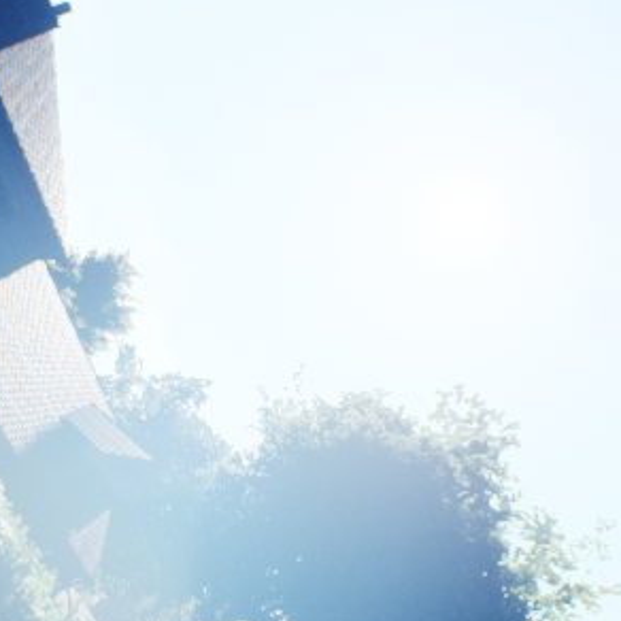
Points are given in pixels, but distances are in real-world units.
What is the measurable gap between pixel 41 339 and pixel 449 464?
31.4 m

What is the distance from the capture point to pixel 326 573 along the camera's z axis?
1749 inches

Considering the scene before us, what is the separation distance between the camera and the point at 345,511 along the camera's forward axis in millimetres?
40511

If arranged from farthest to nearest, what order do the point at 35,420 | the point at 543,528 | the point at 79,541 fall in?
1. the point at 543,528
2. the point at 79,541
3. the point at 35,420

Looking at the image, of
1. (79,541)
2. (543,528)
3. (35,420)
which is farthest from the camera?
(543,528)

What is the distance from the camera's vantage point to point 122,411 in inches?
2739

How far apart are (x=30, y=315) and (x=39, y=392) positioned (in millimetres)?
2376

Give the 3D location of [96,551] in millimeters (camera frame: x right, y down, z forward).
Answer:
(-7131, 8059, 21067)

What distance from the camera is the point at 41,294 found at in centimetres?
2095

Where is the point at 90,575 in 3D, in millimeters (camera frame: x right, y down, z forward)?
(-7062, 8503, 20163)

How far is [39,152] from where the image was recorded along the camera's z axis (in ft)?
52.8

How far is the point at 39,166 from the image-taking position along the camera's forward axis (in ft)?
52.2

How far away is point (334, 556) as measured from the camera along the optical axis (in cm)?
4510

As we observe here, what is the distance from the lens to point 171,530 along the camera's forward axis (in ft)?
202

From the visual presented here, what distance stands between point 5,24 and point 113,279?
43.4 m

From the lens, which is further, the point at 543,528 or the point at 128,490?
the point at 543,528

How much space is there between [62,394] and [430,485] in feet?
90.8

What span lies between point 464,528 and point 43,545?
28150 mm

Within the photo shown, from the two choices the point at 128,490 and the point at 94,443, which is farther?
the point at 128,490

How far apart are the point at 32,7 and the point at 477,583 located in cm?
2927

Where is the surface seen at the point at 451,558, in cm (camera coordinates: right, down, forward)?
(863, 1573, 4272)

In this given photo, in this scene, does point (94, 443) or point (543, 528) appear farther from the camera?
point (543, 528)

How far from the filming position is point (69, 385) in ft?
71.0
